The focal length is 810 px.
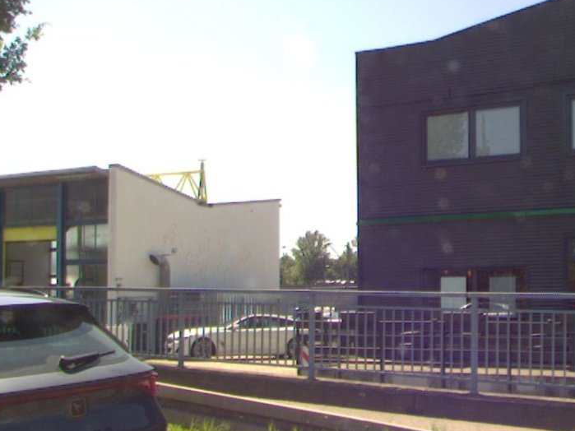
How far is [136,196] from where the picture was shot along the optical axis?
1167 inches

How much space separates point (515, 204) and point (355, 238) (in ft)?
12.8

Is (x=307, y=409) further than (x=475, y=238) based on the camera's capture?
No

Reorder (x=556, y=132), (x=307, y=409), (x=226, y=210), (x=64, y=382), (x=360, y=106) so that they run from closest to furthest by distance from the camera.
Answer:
(x=64, y=382) < (x=307, y=409) < (x=556, y=132) < (x=360, y=106) < (x=226, y=210)

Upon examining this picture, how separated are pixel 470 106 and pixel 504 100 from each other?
806 mm

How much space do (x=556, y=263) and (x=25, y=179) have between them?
2078cm

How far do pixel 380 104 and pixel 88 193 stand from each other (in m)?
16.2

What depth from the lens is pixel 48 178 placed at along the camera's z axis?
30202 millimetres

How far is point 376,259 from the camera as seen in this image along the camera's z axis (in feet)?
61.2

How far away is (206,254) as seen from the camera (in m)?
32.9

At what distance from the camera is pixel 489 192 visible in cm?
1735

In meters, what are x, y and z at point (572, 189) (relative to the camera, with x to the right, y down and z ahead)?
(5.95, -0.53, 16.37)

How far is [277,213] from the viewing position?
3787 cm

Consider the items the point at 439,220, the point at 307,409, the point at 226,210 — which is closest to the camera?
the point at 307,409

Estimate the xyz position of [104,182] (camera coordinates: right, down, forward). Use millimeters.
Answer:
(-6306, -1069, 29342)

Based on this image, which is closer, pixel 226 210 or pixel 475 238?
pixel 475 238

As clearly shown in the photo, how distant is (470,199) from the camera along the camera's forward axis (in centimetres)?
1757

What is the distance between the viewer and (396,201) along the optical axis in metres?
18.5

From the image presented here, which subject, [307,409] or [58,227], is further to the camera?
[58,227]

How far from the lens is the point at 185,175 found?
1325 inches

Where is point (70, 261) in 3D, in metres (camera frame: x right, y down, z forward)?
(-7.64, 1.60, 29.83)

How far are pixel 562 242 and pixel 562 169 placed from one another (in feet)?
4.91

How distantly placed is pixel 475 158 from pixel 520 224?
5.90 ft
